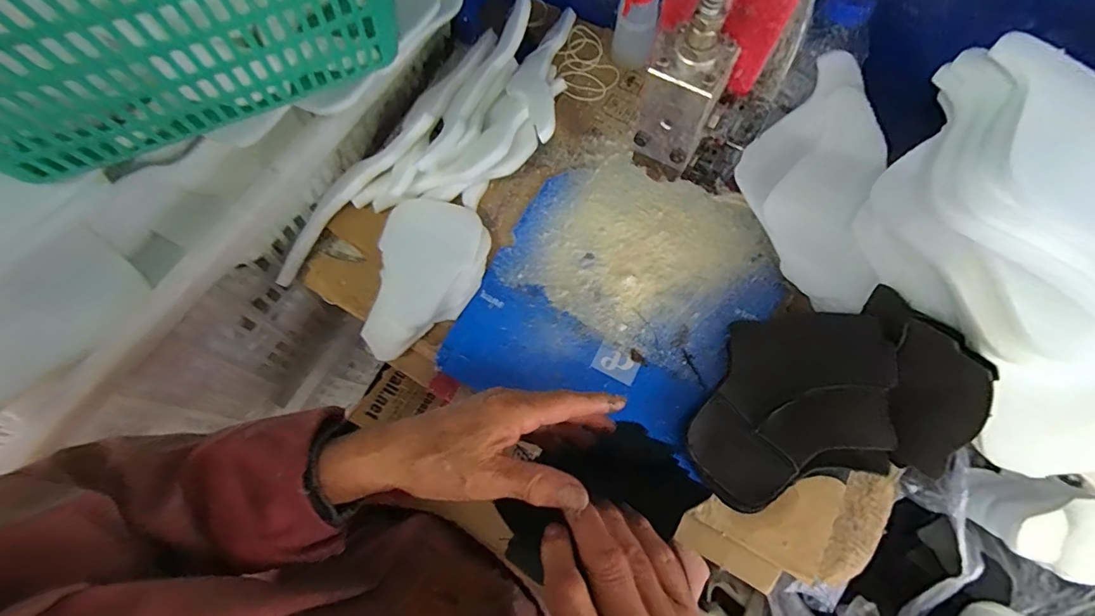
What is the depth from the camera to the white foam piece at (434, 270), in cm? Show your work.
Edges: (426, 198), (387, 362)
Physical span parallel to the image plane ~ 18.2 cm
Span in the image = sqrt((426 - 387)**2 + (362 - 198)**2) = 169 px
Focal length ~ 480 px
Distance = focal length * physical span / span in the image = 480 * 18.2 / 169 = 51.7 cm
